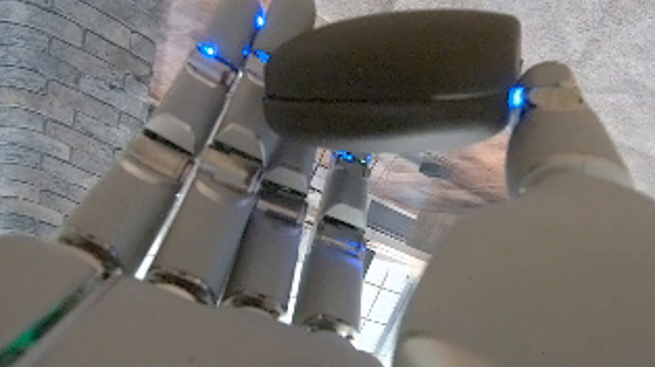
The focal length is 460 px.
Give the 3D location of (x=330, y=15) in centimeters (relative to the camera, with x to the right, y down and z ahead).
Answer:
(0.4, -17.1, 51.4)

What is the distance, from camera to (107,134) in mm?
582

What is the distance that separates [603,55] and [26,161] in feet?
2.345

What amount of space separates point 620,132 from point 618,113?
0.024 m

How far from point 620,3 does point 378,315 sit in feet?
1.562

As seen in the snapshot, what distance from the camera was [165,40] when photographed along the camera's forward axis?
52.8 centimetres

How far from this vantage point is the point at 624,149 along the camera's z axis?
1.874 feet

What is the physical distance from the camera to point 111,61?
54.6 cm

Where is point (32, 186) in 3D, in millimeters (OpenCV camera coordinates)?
(-389, 5, 619)

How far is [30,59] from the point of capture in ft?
1.796

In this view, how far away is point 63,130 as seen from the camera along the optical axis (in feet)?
1.917

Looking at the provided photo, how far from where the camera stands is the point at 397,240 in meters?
0.632

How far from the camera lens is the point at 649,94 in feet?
1.779
